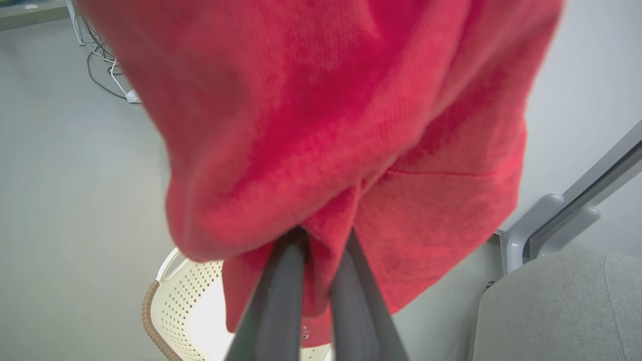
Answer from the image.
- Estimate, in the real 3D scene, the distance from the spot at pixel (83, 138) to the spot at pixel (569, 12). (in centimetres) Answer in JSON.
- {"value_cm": 132.0}
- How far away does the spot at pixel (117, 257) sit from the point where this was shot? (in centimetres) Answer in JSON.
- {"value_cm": 55.7}
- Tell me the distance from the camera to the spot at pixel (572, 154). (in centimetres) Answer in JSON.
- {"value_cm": 46.0}
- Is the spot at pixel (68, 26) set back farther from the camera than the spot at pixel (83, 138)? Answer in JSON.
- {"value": true}
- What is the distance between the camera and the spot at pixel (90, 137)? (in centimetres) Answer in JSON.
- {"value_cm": 83.9}
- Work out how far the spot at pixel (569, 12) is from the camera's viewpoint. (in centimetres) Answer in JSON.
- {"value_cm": 35.5}
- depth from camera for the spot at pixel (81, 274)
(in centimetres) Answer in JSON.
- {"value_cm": 52.3}
